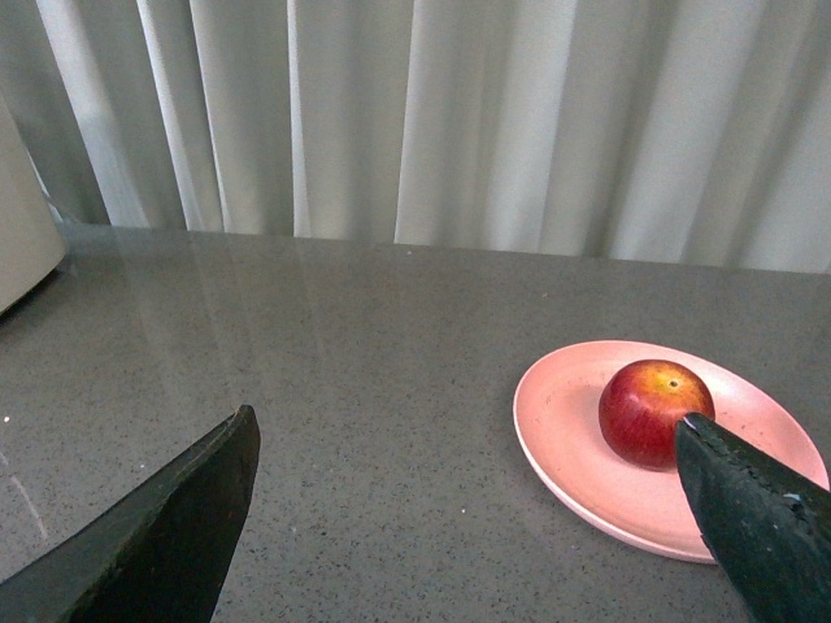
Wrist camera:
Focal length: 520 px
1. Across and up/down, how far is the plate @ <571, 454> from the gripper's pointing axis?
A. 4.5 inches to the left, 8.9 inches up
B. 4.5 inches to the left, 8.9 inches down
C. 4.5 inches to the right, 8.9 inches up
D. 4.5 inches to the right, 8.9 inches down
D.
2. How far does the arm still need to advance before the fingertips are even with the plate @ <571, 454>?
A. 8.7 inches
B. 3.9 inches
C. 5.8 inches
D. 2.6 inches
A.
